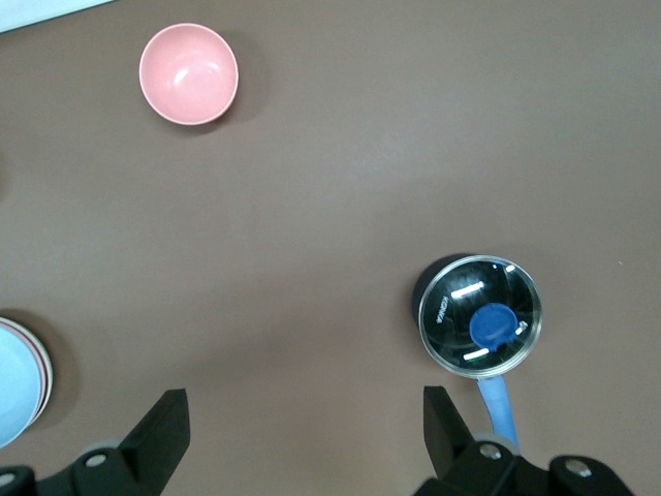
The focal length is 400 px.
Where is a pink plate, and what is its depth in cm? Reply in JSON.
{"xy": [189, 71], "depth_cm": 58.7}
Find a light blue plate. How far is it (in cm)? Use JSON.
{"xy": [19, 367], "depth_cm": 60.8}
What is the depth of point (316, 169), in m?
0.61
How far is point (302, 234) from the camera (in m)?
0.62
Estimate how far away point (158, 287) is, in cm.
63.0
